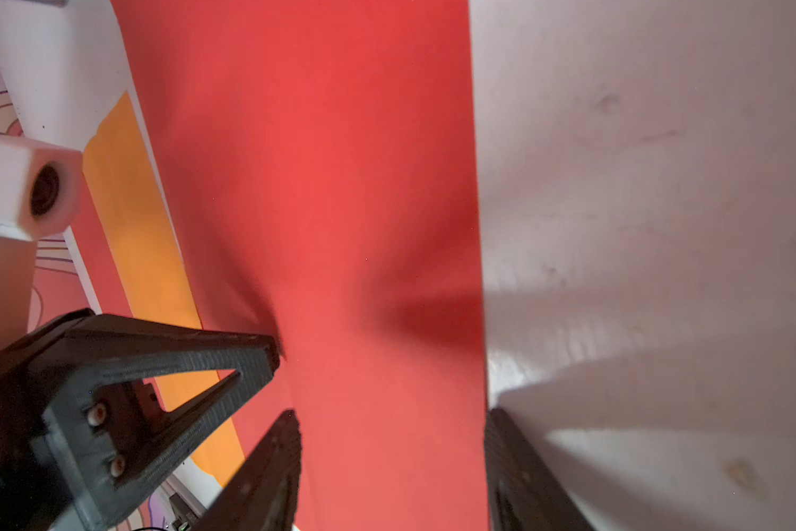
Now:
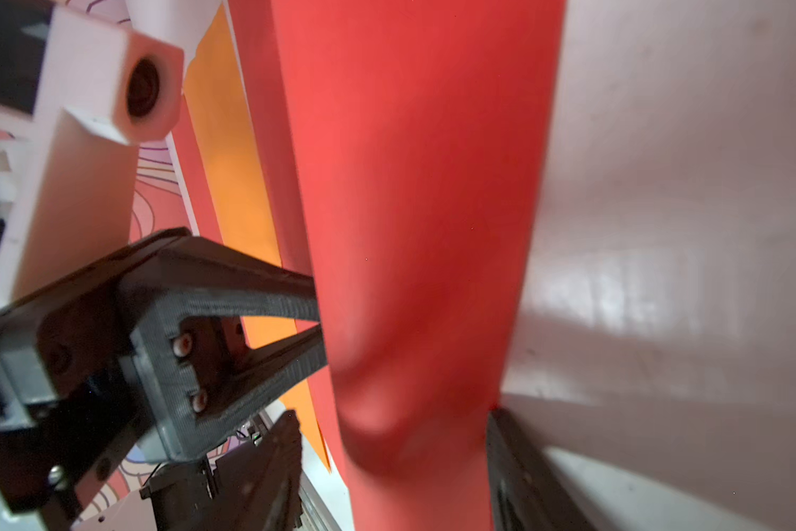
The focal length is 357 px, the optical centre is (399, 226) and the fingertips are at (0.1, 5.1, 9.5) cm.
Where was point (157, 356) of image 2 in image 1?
[71, 430]
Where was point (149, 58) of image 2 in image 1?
[50, 164]
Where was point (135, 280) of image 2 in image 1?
[45, 361]
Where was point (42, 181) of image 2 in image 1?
out of view
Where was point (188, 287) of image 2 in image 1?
[100, 359]
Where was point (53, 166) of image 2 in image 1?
out of view
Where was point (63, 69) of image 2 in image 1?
out of view
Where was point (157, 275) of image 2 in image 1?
[66, 354]
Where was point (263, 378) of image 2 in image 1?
[181, 431]
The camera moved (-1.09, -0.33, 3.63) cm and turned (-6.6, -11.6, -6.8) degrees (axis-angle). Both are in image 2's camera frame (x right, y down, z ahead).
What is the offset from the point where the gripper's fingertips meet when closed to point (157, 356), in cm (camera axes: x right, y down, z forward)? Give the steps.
Match in image 1: (71, 430)
Lens distortion: small, but non-square pixels can throw off triangulation
Depth ≈ 12.3 cm
Right of the camera ≈ -8.3 cm
Down from the camera ≈ 4.2 cm
From the fingertips = (right, down, depth) - fingertips = (-8.3, 4.2, 12.3) - (0.1, 5.1, 9.5) = (-8.4, -0.9, 2.8) cm
Would the fingertips close on that exact spot? no
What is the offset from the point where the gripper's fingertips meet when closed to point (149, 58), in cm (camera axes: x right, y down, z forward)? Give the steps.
Match in image 1: (50, 164)
Lens distortion: small, but non-square pixels can throw off triangulation
Depth ≈ 11.5 cm
Right of the camera ≈ -8.0 cm
Down from the camera ≈ -5.1 cm
From the fingertips = (right, down, depth) - fingertips = (-8.0, -5.1, 11.5) - (0.1, 5.1, 9.5) = (-8.1, -10.2, 2.0) cm
Would the fingertips close on that exact spot? no
